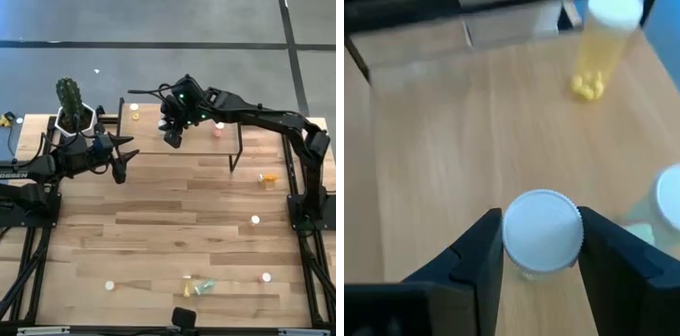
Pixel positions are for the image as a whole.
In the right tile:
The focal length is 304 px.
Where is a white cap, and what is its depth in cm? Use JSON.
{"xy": [542, 231], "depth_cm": 9.3}
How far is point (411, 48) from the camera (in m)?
0.41
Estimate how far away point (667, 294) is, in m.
0.05
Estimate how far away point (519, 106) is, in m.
0.19
